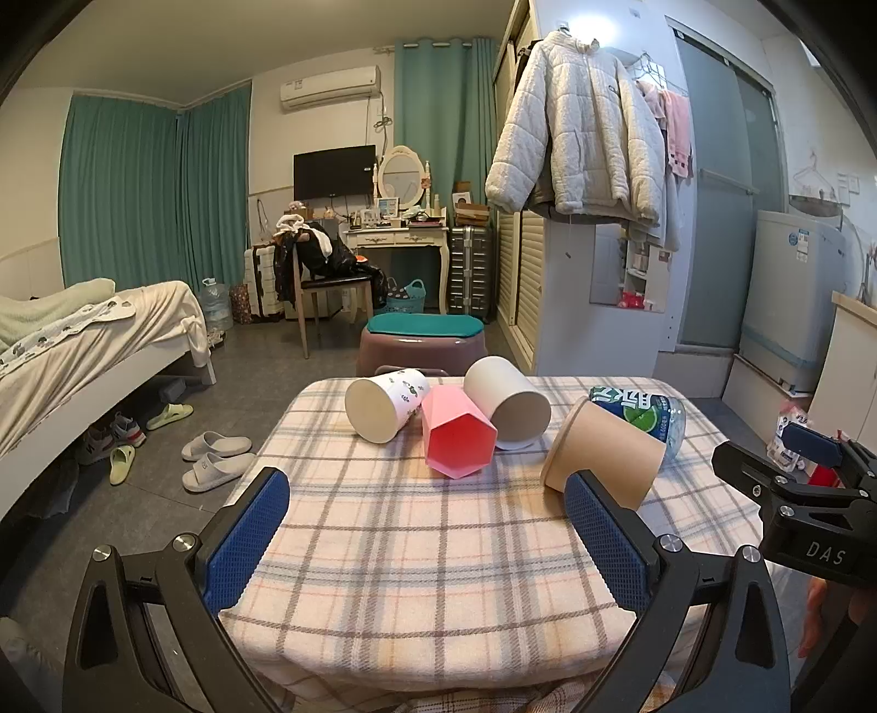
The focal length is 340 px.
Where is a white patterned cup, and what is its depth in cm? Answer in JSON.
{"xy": [384, 402], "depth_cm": 33.1}
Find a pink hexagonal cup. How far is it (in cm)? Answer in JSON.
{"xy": [457, 433], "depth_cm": 28.8}
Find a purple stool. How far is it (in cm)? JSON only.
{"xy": [422, 339], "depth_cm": 80.4}
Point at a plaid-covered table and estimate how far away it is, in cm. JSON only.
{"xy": [417, 575], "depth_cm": 20.9}
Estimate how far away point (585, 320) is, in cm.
123.3
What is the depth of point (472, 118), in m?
2.121
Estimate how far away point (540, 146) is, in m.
0.836
